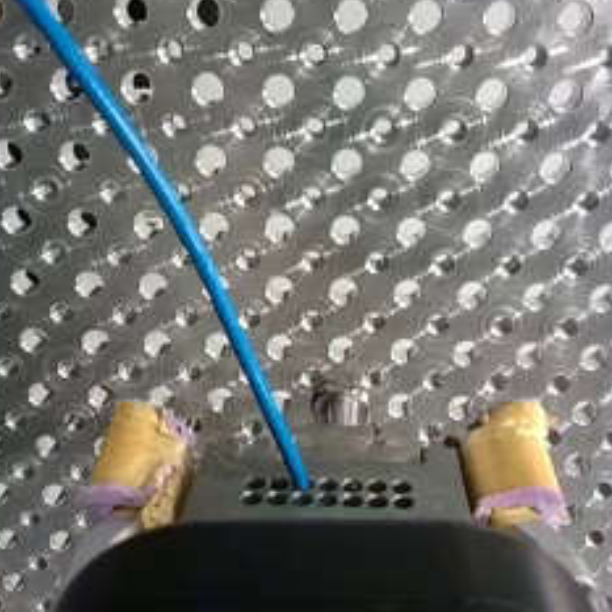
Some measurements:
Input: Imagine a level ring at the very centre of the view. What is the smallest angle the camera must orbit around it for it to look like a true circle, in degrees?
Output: About 22°
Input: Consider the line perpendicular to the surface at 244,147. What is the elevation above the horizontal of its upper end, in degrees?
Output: About 90°
